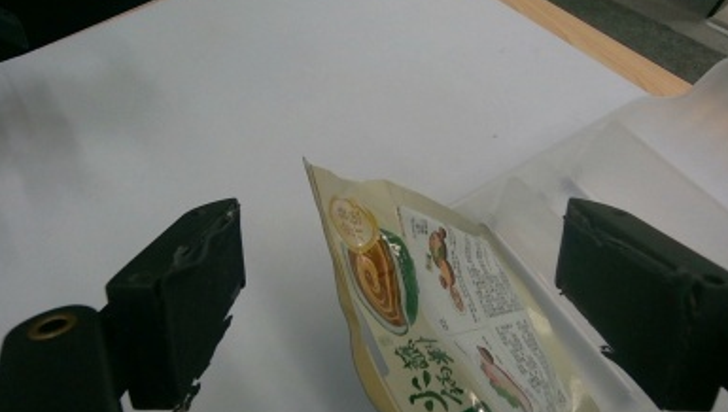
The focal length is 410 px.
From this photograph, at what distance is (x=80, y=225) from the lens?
30.5cm

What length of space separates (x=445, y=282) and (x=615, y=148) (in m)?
0.16

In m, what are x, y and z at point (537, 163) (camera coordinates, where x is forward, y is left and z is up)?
(0.254, -0.108, 0.027)

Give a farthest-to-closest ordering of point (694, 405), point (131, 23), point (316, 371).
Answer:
point (131, 23), point (316, 371), point (694, 405)

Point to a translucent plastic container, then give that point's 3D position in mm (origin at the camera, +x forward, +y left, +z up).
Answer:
[664,171], at (235, -174, 20)

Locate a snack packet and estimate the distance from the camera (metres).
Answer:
[420, 320], 0.152 metres

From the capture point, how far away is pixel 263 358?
0.25m

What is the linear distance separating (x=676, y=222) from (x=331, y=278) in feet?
0.70

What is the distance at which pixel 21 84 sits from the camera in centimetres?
38.6

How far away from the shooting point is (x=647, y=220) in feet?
0.86

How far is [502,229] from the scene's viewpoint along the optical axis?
267 millimetres

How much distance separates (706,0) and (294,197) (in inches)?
68.72

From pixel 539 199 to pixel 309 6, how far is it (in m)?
0.32

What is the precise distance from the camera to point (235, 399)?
9.46 inches

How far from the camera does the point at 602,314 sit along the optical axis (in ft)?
0.27

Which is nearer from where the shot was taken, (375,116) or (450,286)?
(450,286)

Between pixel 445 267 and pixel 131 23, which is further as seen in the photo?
pixel 131 23

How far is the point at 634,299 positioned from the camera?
0.07m

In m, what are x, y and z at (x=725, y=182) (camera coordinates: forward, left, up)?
(0.273, -0.243, 0.016)
